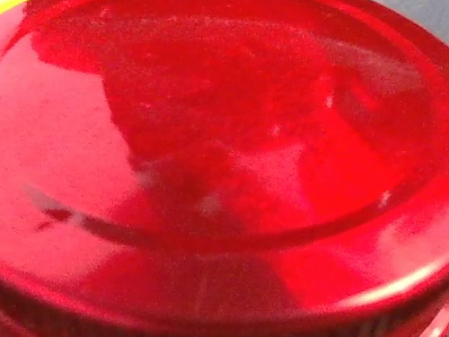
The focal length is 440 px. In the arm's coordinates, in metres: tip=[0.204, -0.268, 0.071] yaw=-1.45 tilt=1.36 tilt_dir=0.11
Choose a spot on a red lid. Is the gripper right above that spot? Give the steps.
Red lid: at (238, 153)
Spot straight below the gripper: (196, 265)
Gap right in the image ~ 0.003 m
Gap up in the image ~ -0.020 m (as if seen from straight overhead; perspective puts the point's pixel above the landing spot)
Image right, in the arm's axes = (cos(yaw), sin(yaw)) = (cos(-1.45), sin(-1.45)) = (0.121, -0.993)
Image up, in the arm's axes = (-sin(yaw), cos(yaw)) = (0.993, 0.121)
Move = gap right * image right + gap up * image up = 0.003 * (0.121, -0.993) + (-0.020) * (0.993, 0.121) = (-0.019, -0.005) m
Goal = tip + move = (0.204, -0.268) + (-0.019, -0.005) = (0.185, -0.273) m
Length of the move = sqrt((-0.019)**2 + (-0.005)**2) = 0.01965 m
Lined up (within 0.02 m)? 0.01965 < 0.02, so yes
